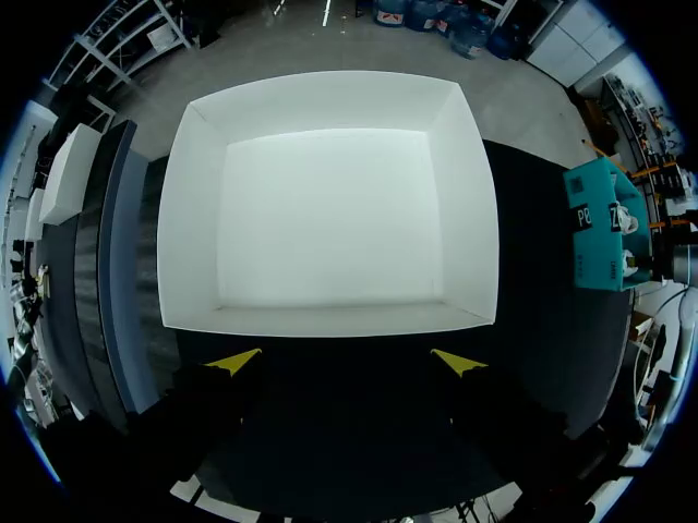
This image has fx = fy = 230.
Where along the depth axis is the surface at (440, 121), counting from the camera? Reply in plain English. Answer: The camera is separated from the surface at (440, 121) by 28.9 centimetres.
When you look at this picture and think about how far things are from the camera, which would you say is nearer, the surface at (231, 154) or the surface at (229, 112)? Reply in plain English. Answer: Of the surface at (231, 154) and the surface at (229, 112), the camera is closer to the surface at (229, 112).
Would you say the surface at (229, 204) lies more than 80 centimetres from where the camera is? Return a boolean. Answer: False
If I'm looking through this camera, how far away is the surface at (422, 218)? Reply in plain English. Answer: Along the camera's viewing axis, the surface at (422, 218) is 34.7 centimetres out.
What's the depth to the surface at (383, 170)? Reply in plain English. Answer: From where the picture was taken, the surface at (383, 170) is about 34.6 centimetres away.
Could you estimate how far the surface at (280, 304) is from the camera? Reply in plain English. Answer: The depth at the surface at (280, 304) is 34.6 centimetres.
